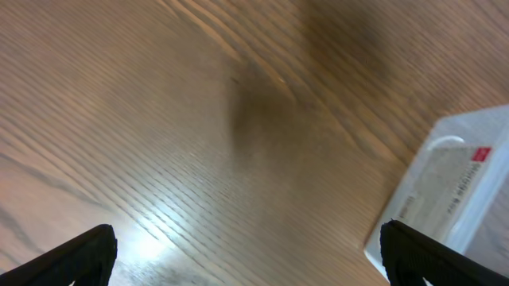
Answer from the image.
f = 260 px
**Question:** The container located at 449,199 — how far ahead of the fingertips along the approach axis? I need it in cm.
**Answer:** 8.1 cm

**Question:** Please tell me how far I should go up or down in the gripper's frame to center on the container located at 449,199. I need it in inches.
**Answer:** down 1.9 in

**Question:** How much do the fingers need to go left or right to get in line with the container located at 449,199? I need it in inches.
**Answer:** right 5.7 in

